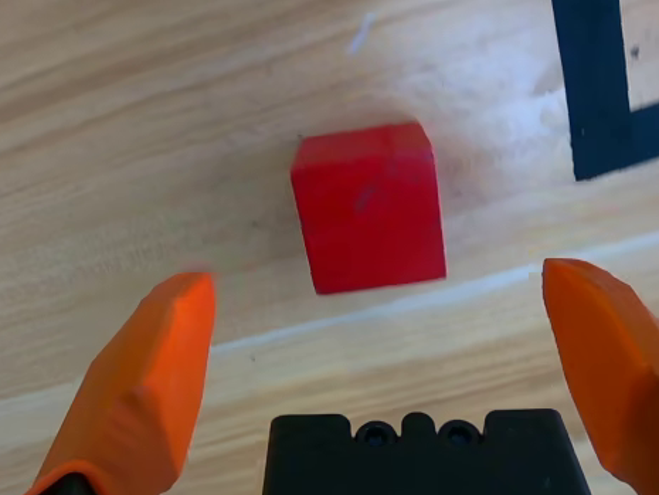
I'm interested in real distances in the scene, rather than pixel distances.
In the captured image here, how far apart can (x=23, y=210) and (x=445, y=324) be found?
164 millimetres

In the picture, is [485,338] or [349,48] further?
[485,338]

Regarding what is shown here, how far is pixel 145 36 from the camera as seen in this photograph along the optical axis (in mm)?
180

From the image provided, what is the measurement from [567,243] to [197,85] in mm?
142

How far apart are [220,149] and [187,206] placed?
25 mm

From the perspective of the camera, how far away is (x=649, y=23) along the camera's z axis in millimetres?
172

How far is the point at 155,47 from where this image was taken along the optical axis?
18.1 centimetres

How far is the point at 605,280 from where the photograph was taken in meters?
0.12

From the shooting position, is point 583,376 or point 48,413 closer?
point 583,376

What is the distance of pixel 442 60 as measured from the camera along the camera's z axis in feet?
0.59

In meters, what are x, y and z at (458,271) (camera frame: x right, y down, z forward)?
(0.049, 0.009, 0.209)

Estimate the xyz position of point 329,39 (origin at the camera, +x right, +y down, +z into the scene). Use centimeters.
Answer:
(0.0, -6.6, 17.8)

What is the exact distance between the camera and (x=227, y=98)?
0.19 m

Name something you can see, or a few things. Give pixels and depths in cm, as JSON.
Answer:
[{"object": "tape", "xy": [595, 51], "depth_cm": 17.6}, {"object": "red cube", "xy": [369, 207], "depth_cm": 15.7}]

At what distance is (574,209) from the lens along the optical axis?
0.20 m

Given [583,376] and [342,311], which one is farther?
[342,311]

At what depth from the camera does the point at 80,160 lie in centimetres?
19.7

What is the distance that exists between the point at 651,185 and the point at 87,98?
196 mm
